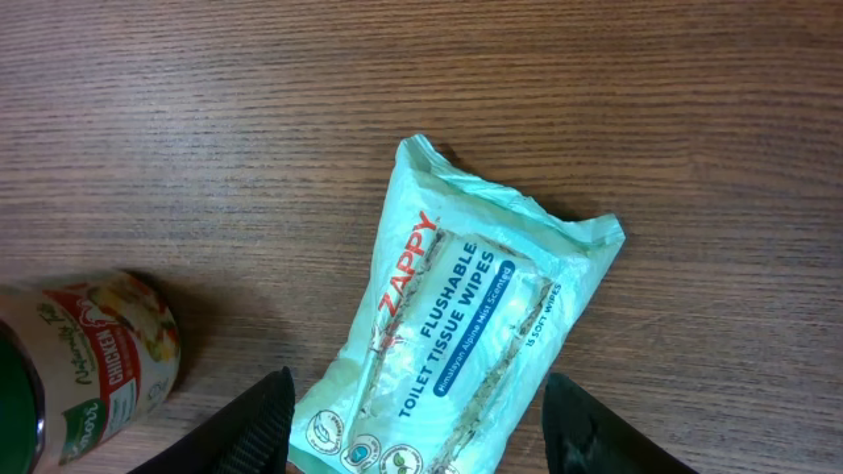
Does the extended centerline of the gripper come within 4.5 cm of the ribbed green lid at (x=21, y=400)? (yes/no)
no
